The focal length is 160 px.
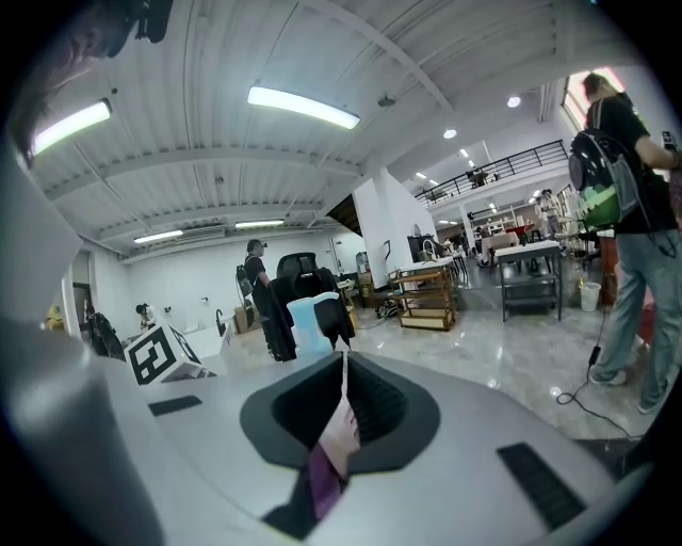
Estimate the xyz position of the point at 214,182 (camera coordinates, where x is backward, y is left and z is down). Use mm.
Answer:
(-2142, 2278, -1604)

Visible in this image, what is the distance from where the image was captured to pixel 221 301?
154.94 inches

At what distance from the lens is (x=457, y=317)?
1880 mm

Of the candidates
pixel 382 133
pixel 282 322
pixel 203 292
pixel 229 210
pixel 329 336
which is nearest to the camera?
pixel 282 322

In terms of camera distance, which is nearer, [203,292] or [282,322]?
[282,322]

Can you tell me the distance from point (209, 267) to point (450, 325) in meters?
5.608

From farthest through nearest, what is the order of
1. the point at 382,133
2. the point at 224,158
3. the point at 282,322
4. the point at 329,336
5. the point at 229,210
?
the point at 229,210 → the point at 382,133 → the point at 224,158 → the point at 329,336 → the point at 282,322

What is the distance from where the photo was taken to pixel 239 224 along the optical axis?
334.8 cm

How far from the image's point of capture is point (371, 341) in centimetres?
198.7

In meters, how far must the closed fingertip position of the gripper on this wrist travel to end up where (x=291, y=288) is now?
0.981

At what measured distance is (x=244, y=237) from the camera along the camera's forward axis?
417.7cm

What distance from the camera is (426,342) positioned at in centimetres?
157.5

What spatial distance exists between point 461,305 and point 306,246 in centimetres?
448.5

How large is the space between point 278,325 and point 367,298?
9.035 ft

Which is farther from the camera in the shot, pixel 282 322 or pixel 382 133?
pixel 382 133

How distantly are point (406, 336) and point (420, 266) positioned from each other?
101.2 cm

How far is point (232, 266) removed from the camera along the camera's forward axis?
4.148 metres

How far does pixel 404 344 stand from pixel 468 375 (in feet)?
2.650

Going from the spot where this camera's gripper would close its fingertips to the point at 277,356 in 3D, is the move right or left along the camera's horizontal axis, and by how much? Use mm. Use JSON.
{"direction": "left", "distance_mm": 546}

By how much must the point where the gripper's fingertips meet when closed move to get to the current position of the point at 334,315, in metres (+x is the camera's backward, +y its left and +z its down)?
(-1.141, 0.076, 0.271)

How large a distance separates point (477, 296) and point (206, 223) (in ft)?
19.175

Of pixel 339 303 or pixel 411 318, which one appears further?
pixel 411 318

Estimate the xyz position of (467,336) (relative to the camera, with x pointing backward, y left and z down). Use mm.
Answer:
(-1399, -1299, 660)

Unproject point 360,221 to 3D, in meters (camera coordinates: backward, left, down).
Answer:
(-3.495, -0.363, -1.188)

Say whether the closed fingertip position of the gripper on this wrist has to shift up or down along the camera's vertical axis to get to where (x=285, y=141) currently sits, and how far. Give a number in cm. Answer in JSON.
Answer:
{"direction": "up", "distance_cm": 197.6}

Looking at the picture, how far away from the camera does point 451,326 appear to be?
5.611ft

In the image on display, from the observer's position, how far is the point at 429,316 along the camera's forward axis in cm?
199.7
